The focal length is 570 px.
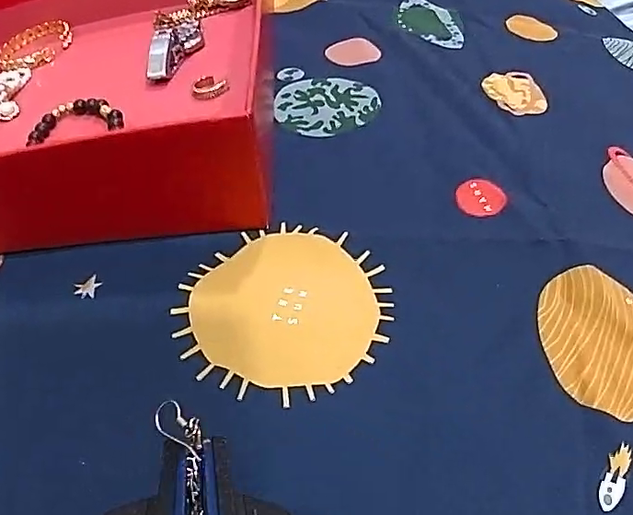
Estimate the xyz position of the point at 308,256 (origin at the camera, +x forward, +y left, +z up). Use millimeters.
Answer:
(198, 3, 0)

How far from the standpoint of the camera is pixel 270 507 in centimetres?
9.3

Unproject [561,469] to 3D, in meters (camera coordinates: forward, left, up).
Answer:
(0.143, -0.072, -0.056)

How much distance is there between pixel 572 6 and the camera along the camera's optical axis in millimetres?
347

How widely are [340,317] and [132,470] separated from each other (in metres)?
0.080

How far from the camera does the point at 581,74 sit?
11.09 inches

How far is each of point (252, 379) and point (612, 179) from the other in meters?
0.175

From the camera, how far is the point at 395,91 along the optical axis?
0.876 feet

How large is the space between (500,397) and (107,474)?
0.118m

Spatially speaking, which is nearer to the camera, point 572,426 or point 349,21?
point 572,426

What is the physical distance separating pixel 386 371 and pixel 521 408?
1.68 inches

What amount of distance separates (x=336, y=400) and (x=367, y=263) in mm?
52

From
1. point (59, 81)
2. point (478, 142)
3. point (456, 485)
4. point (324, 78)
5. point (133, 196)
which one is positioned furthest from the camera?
point (59, 81)

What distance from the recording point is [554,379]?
163mm

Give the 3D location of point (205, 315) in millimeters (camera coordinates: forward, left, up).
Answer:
(184, 36, -19)

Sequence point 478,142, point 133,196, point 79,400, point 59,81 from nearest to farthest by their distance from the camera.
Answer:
point 79,400, point 133,196, point 478,142, point 59,81

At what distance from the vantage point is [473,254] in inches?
7.72

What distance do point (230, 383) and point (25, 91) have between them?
24.9cm

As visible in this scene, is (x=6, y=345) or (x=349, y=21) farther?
(x=349, y=21)

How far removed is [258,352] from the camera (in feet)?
0.571

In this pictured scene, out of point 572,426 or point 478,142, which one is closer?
point 572,426

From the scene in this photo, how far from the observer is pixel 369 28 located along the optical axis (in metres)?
0.316

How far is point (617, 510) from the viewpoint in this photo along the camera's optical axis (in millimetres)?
134
